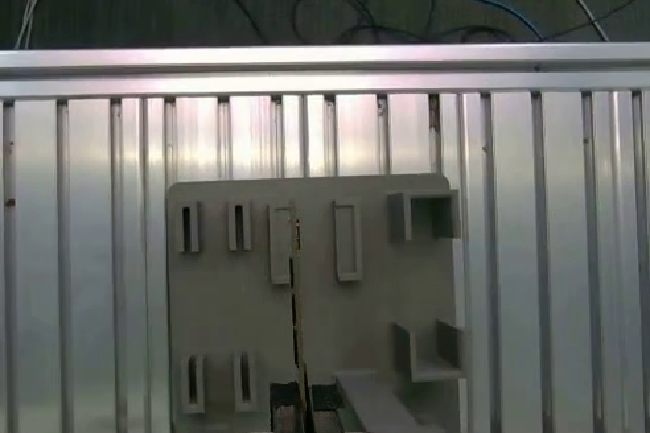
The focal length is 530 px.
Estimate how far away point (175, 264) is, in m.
0.380
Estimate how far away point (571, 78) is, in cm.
39.7
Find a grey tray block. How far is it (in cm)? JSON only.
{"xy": [370, 285], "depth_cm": 38.2}
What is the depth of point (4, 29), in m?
1.229
